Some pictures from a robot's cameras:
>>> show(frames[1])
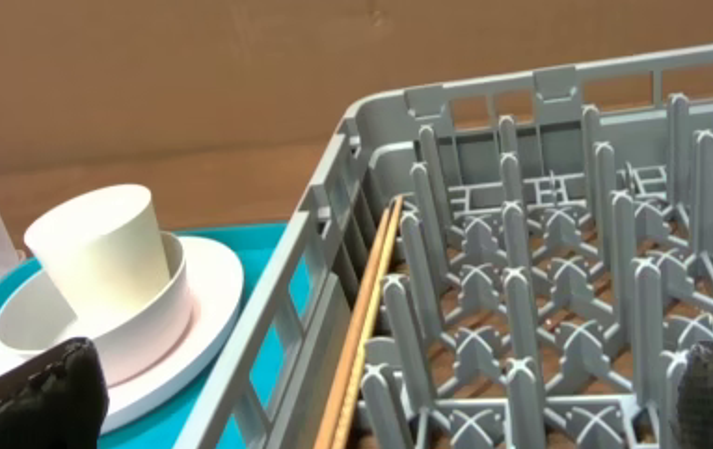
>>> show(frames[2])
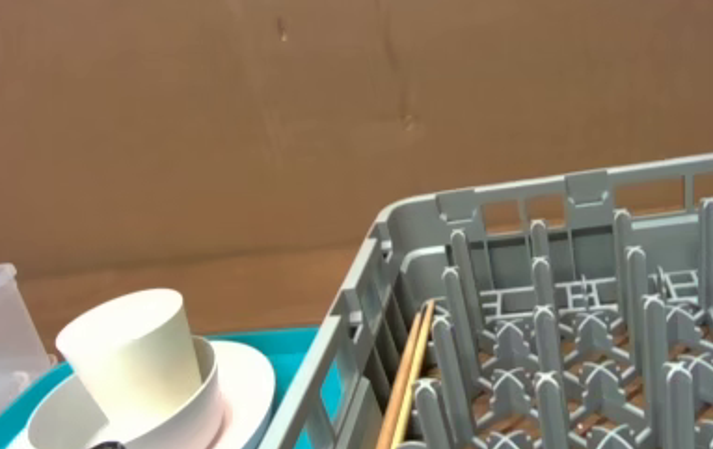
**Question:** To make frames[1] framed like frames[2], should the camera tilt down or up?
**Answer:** up

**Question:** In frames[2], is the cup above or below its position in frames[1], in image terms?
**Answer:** below

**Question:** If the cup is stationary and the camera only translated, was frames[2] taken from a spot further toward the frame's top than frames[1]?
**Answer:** yes

